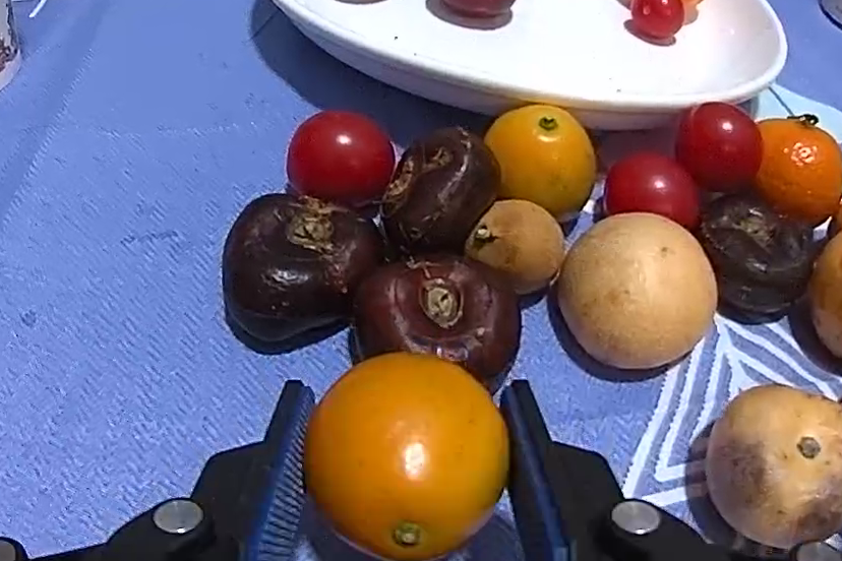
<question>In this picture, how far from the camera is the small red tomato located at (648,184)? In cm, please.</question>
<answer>18.1 cm.</answer>
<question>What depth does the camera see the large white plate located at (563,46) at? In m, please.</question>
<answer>0.264 m.</answer>
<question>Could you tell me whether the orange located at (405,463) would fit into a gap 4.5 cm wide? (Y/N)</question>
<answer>Y.</answer>
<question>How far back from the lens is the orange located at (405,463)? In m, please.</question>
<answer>0.094 m.</answer>
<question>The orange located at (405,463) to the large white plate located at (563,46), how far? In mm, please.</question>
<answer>222 mm.</answer>
